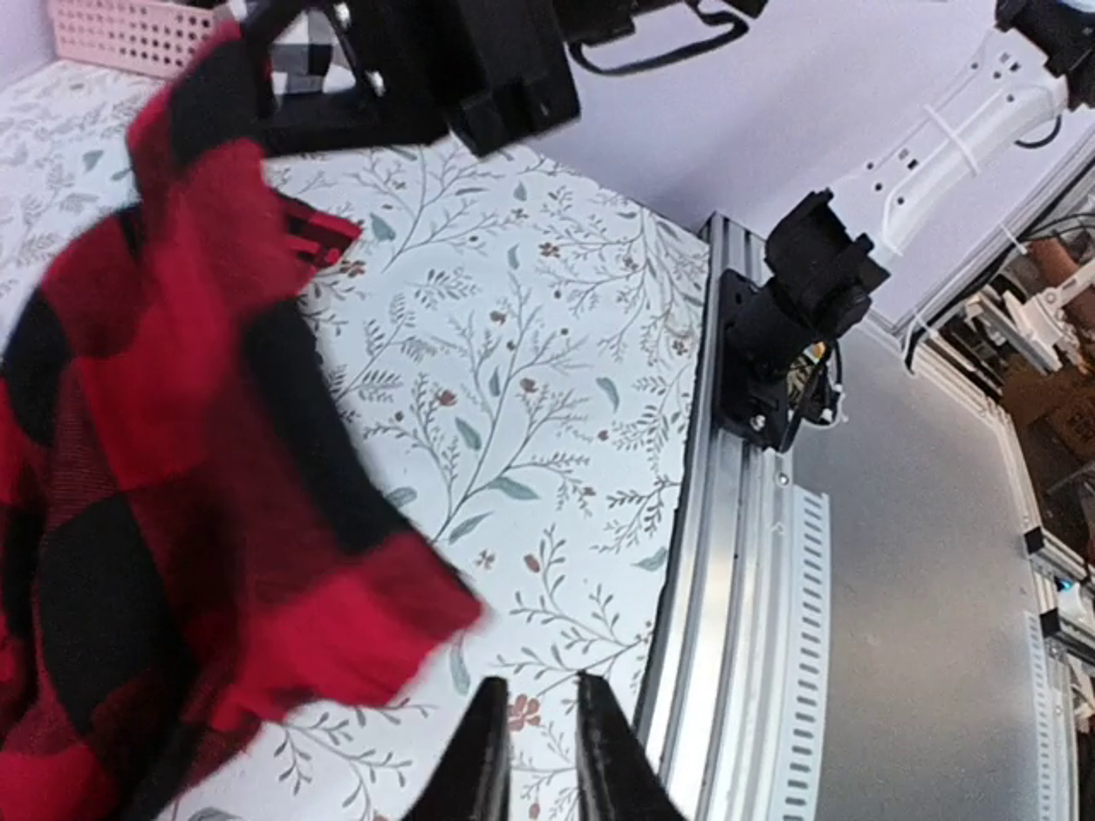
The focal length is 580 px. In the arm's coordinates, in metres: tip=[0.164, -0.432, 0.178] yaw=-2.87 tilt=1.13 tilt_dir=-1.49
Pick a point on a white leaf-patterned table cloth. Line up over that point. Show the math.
White leaf-patterned table cloth: at (507, 320)
Spot straight below the gripper: (393, 741)
Gap right in the image ~ 0.043 m
Gap up in the image ~ 0.268 m
Image right, in the arm's axes = (cos(yaw), sin(yaw)) = (cos(-2.87), sin(-2.87)) = (-0.963, -0.268)
Image up, in the arm's axes = (-sin(yaw), cos(yaw)) = (0.268, -0.963)
Move = gap right * image right + gap up * image up = 0.043 * (-0.963, -0.268) + 0.268 * (0.268, -0.963) = (0.030, -0.270) m
New position = tip + move = (0.164, -0.432) + (0.030, -0.270) = (0.194, -0.702) m
Distance to move = sqrt(0.030**2 + (-0.270)**2) = 0.272 m
Already lined up (within 0.02 m)? 0.272 >= 0.02, so no
